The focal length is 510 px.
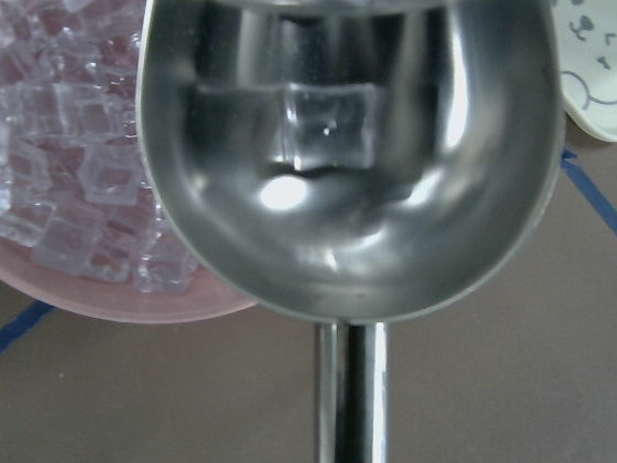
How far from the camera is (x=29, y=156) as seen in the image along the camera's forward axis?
0.21 m

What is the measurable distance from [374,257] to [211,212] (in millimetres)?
42

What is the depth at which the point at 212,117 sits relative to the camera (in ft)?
0.43

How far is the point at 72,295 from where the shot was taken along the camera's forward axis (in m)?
0.21

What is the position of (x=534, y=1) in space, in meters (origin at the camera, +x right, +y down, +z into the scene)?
(0.065, -0.066, 0.148)

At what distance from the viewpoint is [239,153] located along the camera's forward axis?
131 mm

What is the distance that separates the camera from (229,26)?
0.427 feet

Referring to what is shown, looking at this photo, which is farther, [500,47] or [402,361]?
[402,361]

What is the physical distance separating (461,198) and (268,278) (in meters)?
0.05

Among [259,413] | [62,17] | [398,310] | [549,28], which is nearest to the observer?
[398,310]

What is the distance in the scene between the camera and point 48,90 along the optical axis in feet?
0.70

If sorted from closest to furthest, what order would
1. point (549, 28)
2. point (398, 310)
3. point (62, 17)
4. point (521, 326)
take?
point (398, 310), point (549, 28), point (62, 17), point (521, 326)

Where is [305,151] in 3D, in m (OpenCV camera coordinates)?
(-0.001, -0.021, 0.133)

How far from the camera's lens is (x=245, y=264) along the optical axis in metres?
0.12

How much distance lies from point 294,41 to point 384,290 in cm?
6.8

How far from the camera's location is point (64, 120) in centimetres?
22.1

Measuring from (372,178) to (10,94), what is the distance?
16.2 cm

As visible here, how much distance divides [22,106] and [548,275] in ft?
0.96

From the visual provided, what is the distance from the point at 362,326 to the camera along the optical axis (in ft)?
0.36

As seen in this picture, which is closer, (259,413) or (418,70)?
(418,70)

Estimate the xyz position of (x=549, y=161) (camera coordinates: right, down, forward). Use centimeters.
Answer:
(6.2, -1.8, 13.2)

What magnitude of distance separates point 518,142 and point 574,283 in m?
0.22
